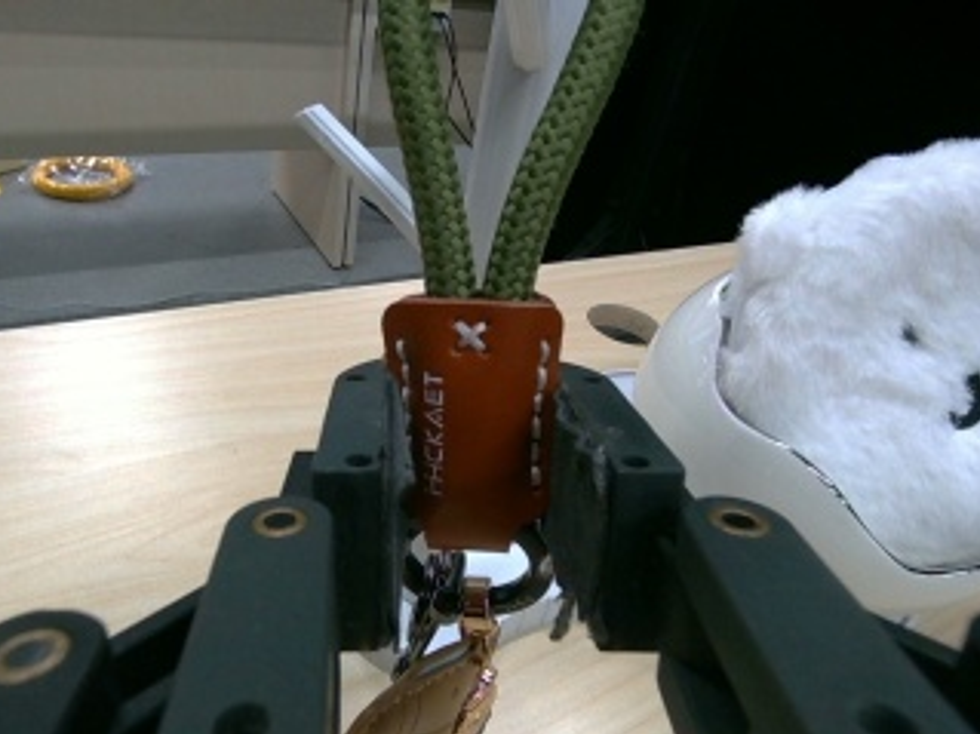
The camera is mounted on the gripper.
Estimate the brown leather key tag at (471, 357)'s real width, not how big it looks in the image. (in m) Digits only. 0.021
